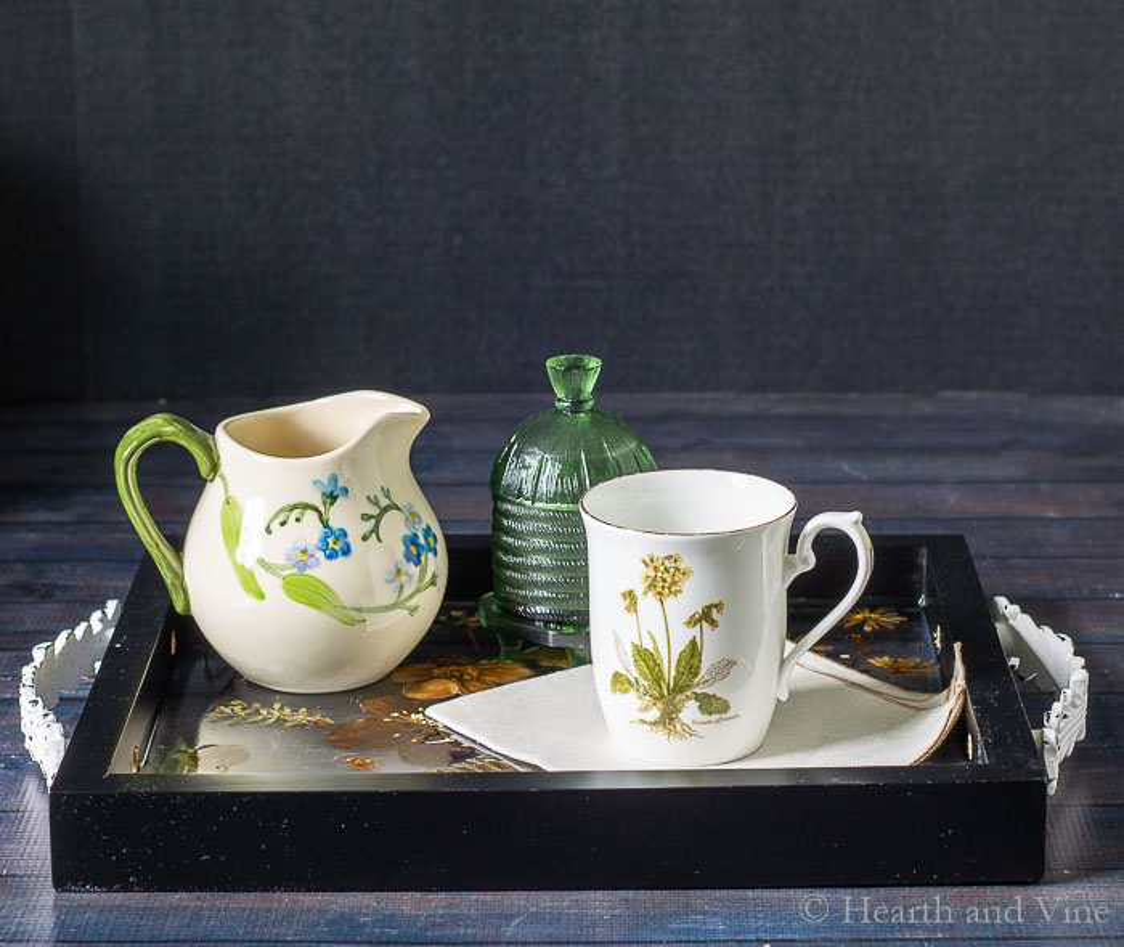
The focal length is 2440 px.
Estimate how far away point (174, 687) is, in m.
1.003
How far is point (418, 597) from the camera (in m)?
0.988
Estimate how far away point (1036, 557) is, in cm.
131.7
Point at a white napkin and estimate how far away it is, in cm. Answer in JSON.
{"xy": [794, 731], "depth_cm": 94.4}
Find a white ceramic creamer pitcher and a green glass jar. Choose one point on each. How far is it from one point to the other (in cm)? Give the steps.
White ceramic creamer pitcher: pixel (302, 540), depth: about 95.9 cm
Green glass jar: pixel (554, 496), depth: about 102.2 cm
Offset in the image plane: about 10.0 cm
Depth offset = 102.2 - 95.9 = 6.3 cm
Straight-line distance = sqrt(offset in the image plane^2 + depth offset^2) = sqrt(10.0^2 + 6.3^2) = 11.8 cm
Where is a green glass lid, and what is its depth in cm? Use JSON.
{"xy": [567, 443], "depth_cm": 103.1}
